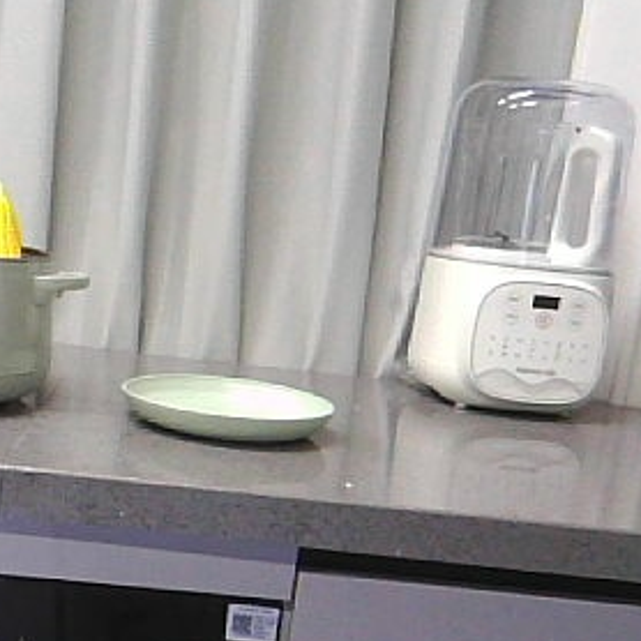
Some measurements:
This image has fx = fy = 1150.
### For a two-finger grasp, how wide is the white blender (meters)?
0.21 metres

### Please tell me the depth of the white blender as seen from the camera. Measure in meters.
1.31 metres

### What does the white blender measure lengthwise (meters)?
0.36 metres

